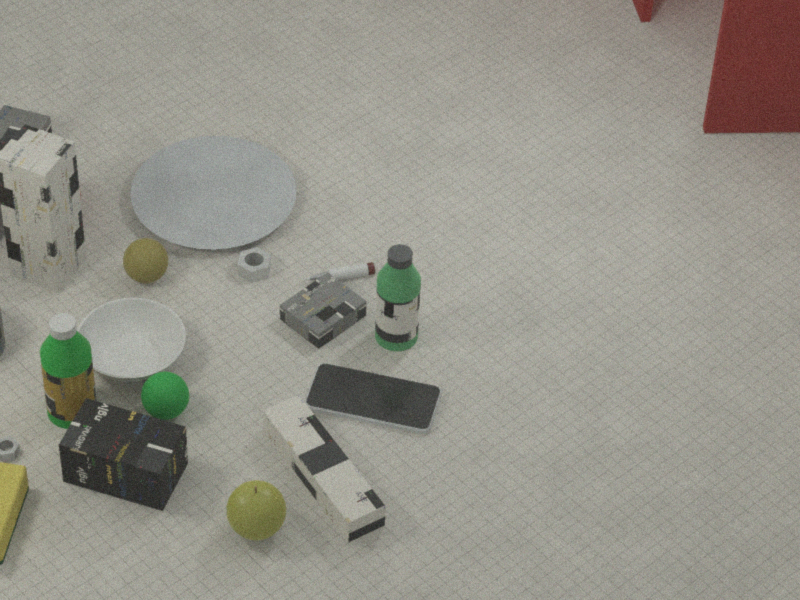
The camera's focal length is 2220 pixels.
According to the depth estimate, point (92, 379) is 258 centimeters from the camera.
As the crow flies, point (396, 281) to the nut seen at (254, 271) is 23 centimeters.
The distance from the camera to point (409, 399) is 265 centimeters.
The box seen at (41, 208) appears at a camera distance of 266 centimeters.
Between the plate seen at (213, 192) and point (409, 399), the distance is 44 centimeters.
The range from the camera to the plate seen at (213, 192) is 289 centimeters.
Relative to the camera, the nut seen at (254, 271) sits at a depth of 278 centimeters.
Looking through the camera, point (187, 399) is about 261 centimeters away.
